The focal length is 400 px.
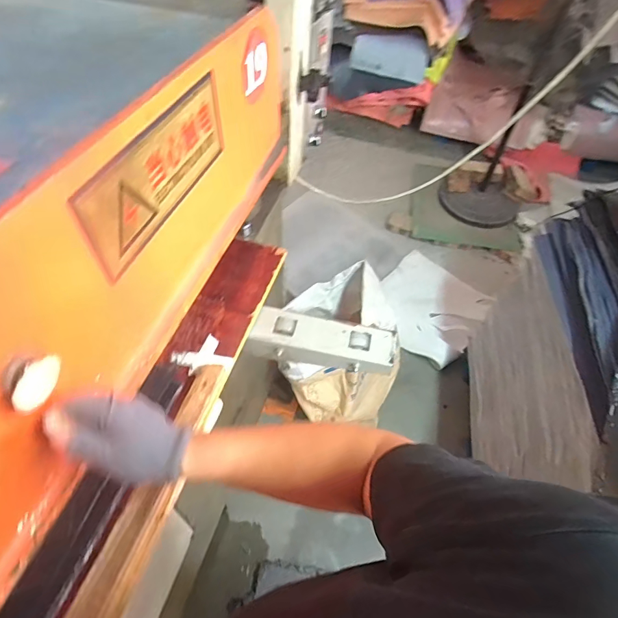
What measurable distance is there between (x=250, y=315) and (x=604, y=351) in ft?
2.38

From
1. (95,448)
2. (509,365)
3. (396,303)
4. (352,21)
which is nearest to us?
(95,448)

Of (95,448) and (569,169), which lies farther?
(569,169)

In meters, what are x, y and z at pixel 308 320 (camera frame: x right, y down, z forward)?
(-0.001, 0.019, 0.682)

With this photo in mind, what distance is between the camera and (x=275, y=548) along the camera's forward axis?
124.7 cm

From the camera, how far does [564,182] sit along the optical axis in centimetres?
207.4

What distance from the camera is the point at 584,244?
1.03m

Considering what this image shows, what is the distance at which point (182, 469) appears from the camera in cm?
35.7

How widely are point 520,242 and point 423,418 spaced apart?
38.13 inches

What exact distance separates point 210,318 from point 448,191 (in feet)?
6.12

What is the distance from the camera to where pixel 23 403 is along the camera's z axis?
319 millimetres

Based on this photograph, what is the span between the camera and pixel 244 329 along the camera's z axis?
0.65 m

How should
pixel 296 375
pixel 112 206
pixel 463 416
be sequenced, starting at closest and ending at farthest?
pixel 112 206, pixel 296 375, pixel 463 416

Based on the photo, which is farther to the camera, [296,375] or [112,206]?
[296,375]

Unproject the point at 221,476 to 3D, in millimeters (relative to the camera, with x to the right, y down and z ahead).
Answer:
(-78, 149, 358)

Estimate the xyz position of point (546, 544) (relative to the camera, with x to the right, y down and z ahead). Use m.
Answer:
(0.102, 0.102, 0.173)

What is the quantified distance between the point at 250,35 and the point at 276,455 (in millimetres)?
560

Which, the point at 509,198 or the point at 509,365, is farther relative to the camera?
the point at 509,198

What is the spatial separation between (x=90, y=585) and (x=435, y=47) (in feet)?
8.58

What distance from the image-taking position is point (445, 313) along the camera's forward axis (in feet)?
5.99

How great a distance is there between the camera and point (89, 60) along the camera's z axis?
0.48 meters

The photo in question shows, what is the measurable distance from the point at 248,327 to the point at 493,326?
1.09 meters

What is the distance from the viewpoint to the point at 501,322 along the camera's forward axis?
1.39 m
